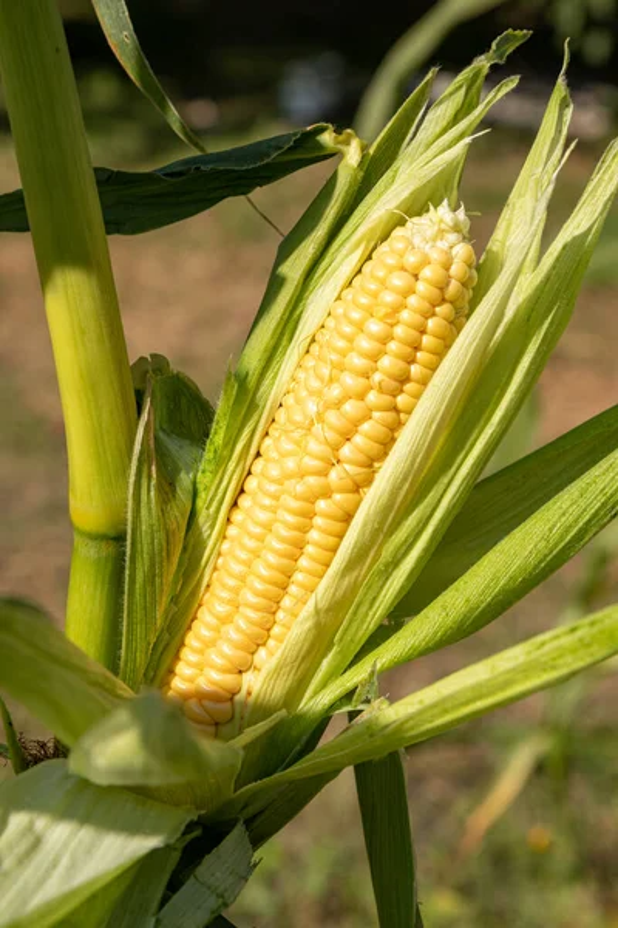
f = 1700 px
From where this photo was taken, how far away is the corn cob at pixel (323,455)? ~52.7 centimeters
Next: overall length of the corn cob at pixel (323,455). ~17.8 centimeters
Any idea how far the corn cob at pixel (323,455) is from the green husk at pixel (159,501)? ~5.3 centimeters
